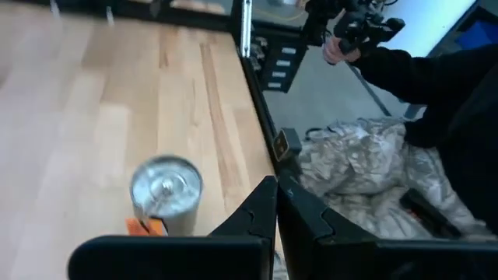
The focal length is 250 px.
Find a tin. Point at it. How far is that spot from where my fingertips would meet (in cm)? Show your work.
Where the fingertips would meet: pixel (274, 187), depth ≈ 11.0 cm
Tin: pixel (166, 180), depth ≈ 28.3 cm
Ahead = object depth − fingertip depth = 28.3 − 11.0 = 17.3 cm
Right of the fingertips ≈ -10.5 cm
Down from the fingertips ≈ 2.3 cm
Straight-line distance = √(ahead² + right² + down²) = √(17.3² + (-10.5)² + 2.3²) = 20.4 cm
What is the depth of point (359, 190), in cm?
72.4
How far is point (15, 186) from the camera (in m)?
0.317
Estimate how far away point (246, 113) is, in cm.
51.9
